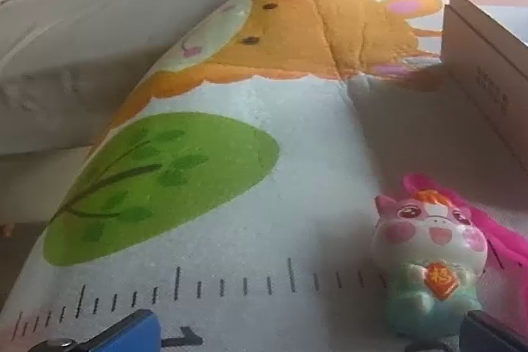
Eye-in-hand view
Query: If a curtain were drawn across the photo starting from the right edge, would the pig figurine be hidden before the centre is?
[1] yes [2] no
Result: 1
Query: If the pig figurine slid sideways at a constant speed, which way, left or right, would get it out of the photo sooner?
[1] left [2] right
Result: 2
